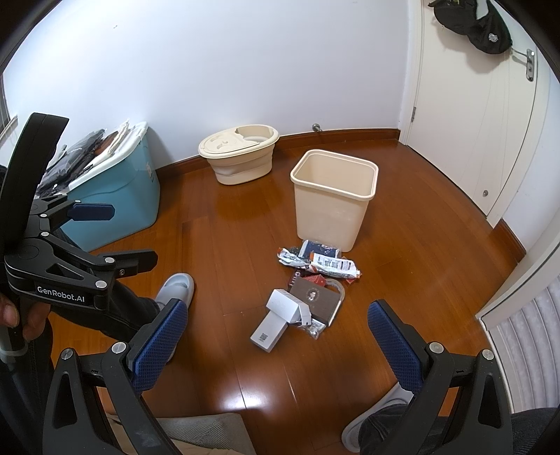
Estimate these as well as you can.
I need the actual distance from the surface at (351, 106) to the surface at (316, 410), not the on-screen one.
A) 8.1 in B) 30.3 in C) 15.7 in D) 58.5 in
D)
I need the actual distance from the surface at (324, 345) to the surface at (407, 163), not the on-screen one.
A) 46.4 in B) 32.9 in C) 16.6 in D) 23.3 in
A)
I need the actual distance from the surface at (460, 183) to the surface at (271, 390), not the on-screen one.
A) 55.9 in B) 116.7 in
A)
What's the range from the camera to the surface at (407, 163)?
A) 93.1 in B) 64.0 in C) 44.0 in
C)
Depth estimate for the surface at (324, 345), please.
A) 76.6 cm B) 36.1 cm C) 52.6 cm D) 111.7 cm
C)
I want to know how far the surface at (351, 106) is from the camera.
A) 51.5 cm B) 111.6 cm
B)
